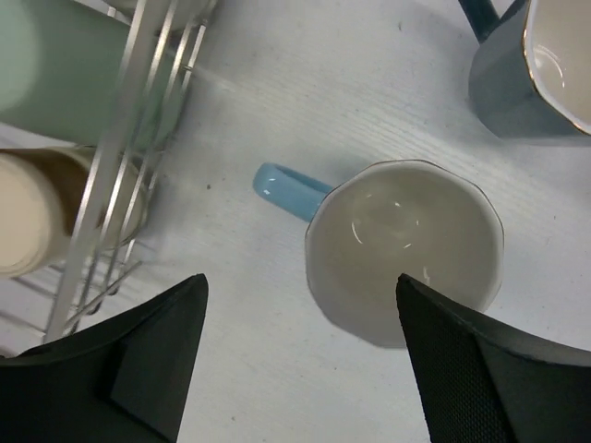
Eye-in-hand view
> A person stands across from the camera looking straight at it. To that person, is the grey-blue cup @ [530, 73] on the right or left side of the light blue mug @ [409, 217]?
left
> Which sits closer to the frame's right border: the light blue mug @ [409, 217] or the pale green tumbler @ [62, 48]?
the light blue mug
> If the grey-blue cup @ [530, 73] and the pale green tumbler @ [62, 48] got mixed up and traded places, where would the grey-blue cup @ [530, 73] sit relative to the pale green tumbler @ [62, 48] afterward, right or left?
left
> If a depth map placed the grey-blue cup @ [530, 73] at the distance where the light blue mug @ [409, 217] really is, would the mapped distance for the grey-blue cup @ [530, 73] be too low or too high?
too high
